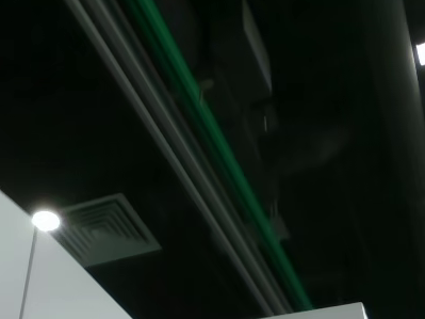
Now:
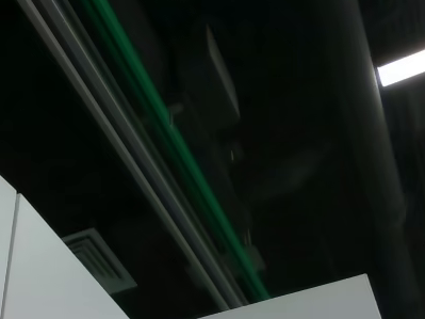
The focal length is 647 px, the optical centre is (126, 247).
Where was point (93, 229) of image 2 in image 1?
[120, 194]
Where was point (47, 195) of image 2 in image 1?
[76, 160]
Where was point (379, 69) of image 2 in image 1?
[418, 48]
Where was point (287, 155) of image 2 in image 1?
[318, 129]
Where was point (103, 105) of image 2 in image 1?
[134, 80]
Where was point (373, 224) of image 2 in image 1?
[402, 199]
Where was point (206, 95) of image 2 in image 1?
[238, 69]
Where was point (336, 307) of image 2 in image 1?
out of view
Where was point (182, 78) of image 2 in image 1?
[215, 51]
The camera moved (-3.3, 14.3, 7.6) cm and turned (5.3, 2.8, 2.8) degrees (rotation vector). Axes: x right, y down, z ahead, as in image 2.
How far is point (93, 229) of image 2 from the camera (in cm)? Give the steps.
Match in image 1: (120, 194)
Lens distortion: small
Without the rotation = (120, 194) rotated by (-5.3, -2.8, -2.8) degrees = (87, 255)
Disparity in y = 255 - 229 = 26 px
Pixels from centre = 255 - 247 = 8 px
Depth = (focal length · move down - pixels from centre · move ahead) / disparity = (647 · 14.3 - 8 · 7.6) / 26 = (9252.1 - 60.8) / 26 = 9191.3 / 26 = 353.5 cm
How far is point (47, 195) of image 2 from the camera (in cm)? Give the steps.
Match in image 1: (76, 160)
Lens distortion: small
Without the rotation = (76, 160) rotated by (-5.3, -2.8, -2.8) degrees = (42, 223)
Disparity in y = 223 - 195 = 28 px
Pixels from centre = 223 - 247 = -24 px
Depth = (focal length · move down - pixels from centre · move ahead) / disparity = (647 · 14.3 - (-24) · 7.6) / 28 = (9252.1 - (-182.4)) / 28 = 9434.5 / 28 = 336.9 cm
